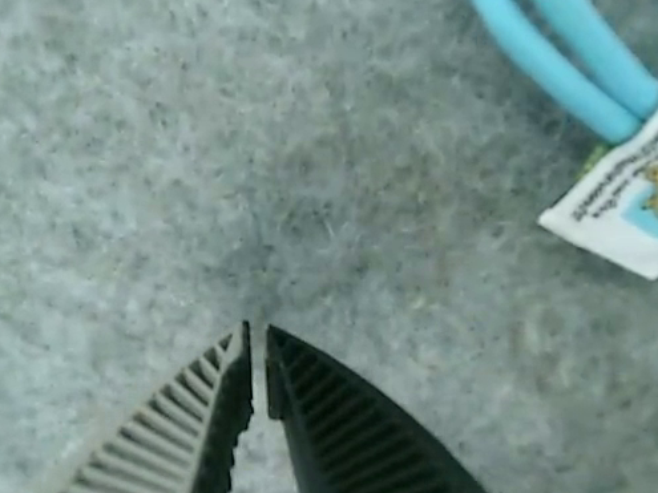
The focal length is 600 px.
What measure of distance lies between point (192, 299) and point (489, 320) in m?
0.07

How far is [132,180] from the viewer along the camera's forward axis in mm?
130

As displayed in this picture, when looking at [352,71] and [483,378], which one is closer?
[352,71]

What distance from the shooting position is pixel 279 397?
0.12 meters

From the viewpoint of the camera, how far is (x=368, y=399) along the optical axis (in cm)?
11.2

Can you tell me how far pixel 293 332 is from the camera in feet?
0.46

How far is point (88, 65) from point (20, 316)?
0.06 m

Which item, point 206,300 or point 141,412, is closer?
point 141,412

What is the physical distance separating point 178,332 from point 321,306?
0.112 feet

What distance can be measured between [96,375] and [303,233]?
0.06 meters

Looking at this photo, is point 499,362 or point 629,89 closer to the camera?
point 629,89

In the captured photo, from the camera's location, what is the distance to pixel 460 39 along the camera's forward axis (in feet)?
0.37

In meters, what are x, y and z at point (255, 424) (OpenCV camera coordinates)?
(-0.018, 0.043, 0.144)

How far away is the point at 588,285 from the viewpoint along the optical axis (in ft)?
0.42

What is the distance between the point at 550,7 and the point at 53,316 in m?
0.12

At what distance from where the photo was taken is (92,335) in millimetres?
139

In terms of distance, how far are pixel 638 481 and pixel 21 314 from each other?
159mm

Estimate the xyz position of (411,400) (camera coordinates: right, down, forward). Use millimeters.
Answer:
(20, 38, 147)

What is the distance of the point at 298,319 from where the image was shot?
5.53 inches

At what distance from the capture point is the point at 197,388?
114mm

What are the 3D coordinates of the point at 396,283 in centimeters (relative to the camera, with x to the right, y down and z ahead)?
(1.6, 0.9, 13.8)
